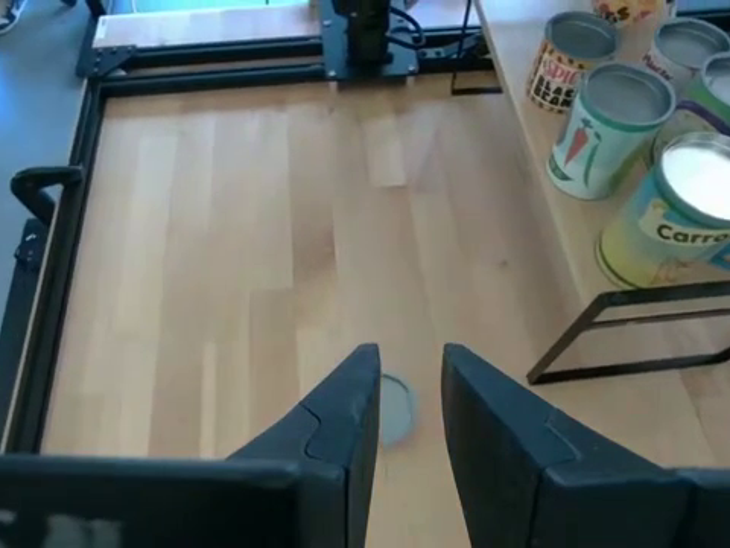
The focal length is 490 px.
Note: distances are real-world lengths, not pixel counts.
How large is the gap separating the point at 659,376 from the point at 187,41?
0.74 metres

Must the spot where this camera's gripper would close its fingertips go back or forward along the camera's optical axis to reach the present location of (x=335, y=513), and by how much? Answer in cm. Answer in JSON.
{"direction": "back", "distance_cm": 6.0}

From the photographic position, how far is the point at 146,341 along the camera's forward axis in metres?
0.51

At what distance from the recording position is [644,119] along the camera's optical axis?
13.67 inches

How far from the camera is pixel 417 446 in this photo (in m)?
0.46

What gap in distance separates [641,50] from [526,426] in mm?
504

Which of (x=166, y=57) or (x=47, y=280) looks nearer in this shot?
(x=47, y=280)

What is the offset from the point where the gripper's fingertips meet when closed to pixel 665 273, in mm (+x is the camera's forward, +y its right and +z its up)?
(224, 195, 21)

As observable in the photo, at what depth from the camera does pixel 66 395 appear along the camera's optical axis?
47.7 cm

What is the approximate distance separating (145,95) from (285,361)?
0.44m

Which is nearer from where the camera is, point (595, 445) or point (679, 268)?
point (595, 445)

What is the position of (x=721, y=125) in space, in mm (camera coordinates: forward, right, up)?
(352, 257, 107)

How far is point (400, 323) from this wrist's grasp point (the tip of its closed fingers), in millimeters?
407

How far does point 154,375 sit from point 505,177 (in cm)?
45.9

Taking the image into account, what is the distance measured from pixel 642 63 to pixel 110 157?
1.991 feet

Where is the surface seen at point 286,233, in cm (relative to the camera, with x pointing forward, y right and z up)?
(56.9, -9.1, 4.6)

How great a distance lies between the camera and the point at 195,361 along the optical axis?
1.625 ft

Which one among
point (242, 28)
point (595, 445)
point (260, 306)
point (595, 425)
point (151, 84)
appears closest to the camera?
point (595, 445)

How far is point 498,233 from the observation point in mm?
569

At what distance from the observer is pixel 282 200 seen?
1.942 ft

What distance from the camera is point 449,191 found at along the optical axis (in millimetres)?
598

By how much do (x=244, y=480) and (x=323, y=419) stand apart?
0.114 ft

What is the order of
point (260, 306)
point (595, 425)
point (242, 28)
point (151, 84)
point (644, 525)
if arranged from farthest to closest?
point (242, 28), point (151, 84), point (260, 306), point (595, 425), point (644, 525)

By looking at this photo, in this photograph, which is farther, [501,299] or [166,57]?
[166,57]

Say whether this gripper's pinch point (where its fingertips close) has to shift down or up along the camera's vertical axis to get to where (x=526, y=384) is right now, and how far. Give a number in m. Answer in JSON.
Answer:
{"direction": "down", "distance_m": 0.089}

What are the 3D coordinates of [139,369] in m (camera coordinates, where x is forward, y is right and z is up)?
(0.491, -0.227, -0.096)

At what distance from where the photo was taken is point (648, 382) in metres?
0.48
